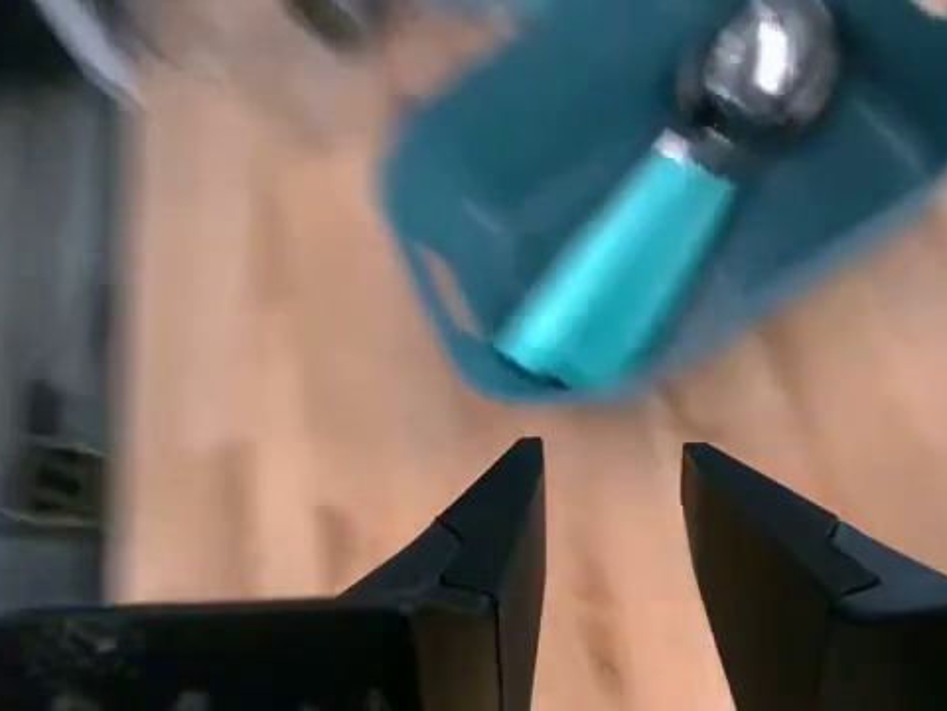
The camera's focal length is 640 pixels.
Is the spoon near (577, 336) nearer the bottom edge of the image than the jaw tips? nope
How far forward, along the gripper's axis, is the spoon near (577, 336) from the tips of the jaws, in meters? ~0.132 meters
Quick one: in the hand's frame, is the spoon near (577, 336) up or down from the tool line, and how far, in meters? 0.022 meters down
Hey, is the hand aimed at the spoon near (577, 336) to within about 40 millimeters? yep
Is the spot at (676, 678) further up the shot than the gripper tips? nope
